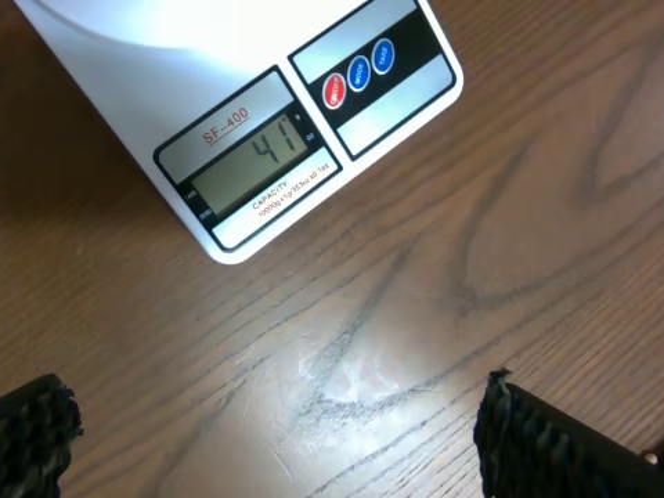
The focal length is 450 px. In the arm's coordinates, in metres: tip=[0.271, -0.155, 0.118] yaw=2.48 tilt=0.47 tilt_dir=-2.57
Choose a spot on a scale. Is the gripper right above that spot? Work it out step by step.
Scale: pixel (256, 94)
Going straight down, the gripper lands at: (233, 315)
Error right in the image: about 0.007 m
Error up in the image: about 0.100 m
Image right, in the arm's axes = (cos(yaw), sin(yaw)) = (cos(2.48), sin(2.48)) = (-0.789, 0.614)
Image up, in the arm's axes = (-sin(yaw), cos(yaw)) = (-0.614, -0.789)
Move = error right * image right + error up * image up = 0.007 * (-0.789, 0.614) + 0.100 * (-0.614, -0.789) = (-0.067, -0.075) m
Goal = tip + move = (0.271, -0.155) + (-0.067, -0.075) = (0.204, -0.230) m
Distance to move = sqrt((-0.067)^2 + (-0.075)^2) = 0.101 m
Lined up (within 0.02 m)? 0.101 >= 0.02, so no
